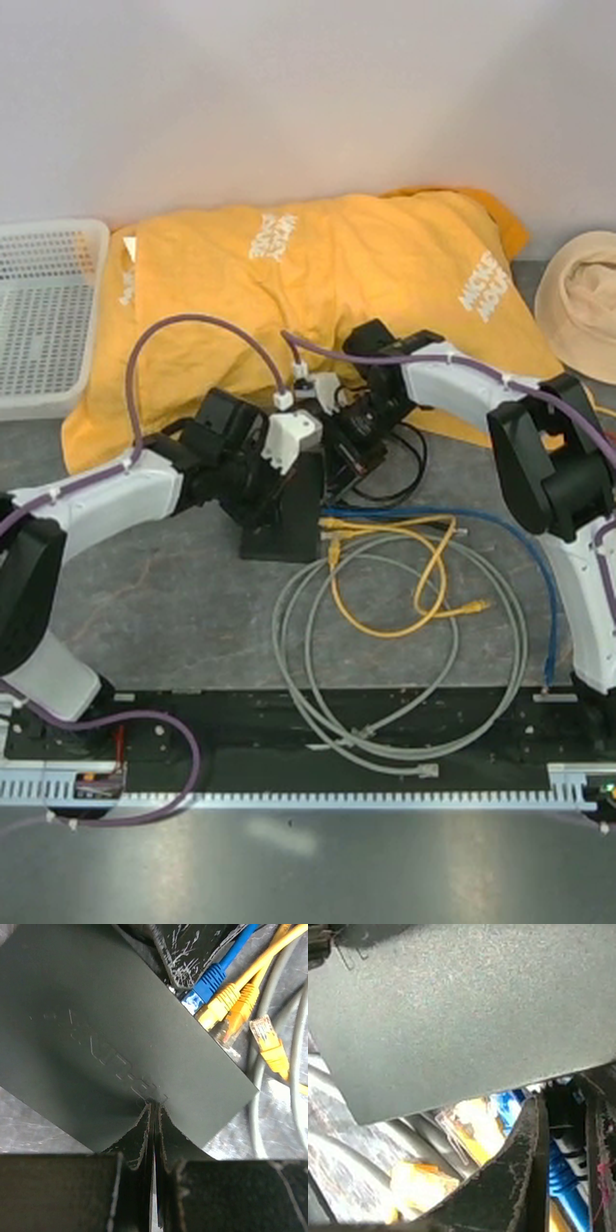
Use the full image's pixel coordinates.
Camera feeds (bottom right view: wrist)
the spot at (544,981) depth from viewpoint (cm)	11.6
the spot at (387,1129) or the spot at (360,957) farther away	spot at (387,1129)
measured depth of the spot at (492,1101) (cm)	16.3
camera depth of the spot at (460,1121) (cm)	18.6
